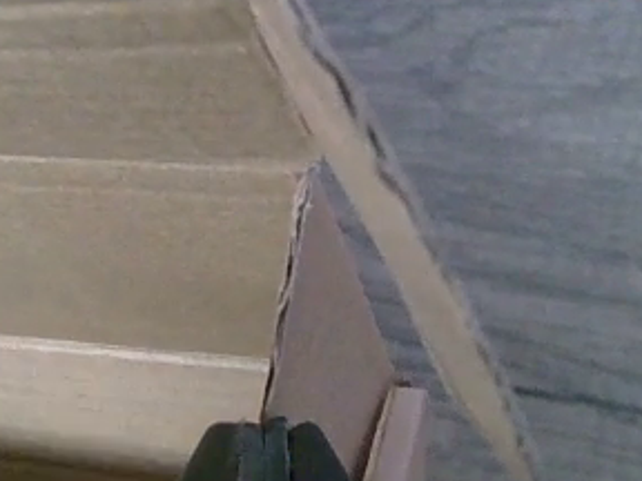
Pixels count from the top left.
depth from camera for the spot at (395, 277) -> 21.0 centimetres
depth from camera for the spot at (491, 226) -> 21.4 centimetres
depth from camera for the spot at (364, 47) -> 24.0 centimetres
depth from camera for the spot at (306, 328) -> 11.4 centimetres
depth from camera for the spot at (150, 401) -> 18.8 centimetres
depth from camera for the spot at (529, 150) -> 21.9 centimetres
